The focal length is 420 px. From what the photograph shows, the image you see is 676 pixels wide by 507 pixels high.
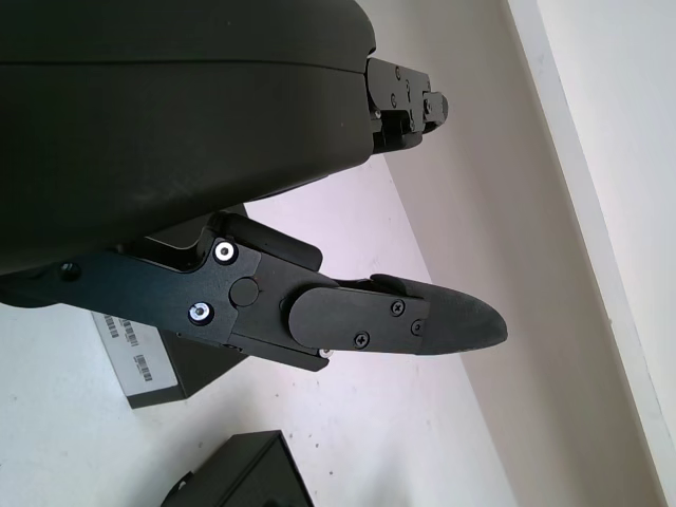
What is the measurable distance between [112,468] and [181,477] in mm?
35

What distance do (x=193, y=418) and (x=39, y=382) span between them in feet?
0.241

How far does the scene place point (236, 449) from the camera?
196 mm

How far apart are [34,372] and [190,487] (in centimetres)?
8.1

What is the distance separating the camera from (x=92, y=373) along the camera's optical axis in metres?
0.165

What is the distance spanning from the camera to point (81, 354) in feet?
0.535

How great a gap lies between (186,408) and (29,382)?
0.070 m

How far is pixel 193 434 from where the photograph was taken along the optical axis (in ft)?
0.658

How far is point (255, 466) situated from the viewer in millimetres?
180

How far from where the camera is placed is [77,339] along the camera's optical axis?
0.163 metres

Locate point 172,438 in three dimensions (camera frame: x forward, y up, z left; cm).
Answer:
(19.0, -8.7, 7.6)

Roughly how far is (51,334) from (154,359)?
3.9 centimetres

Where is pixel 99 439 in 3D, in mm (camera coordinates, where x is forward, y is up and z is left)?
(162, -75, 94)

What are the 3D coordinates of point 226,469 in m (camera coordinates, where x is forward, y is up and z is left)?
(0.182, -0.097, 0.049)

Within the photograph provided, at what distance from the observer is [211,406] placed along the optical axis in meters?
0.214

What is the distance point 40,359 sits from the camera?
15.2 cm

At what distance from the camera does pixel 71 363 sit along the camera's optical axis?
15.9 centimetres

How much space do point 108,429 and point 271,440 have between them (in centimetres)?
7.0
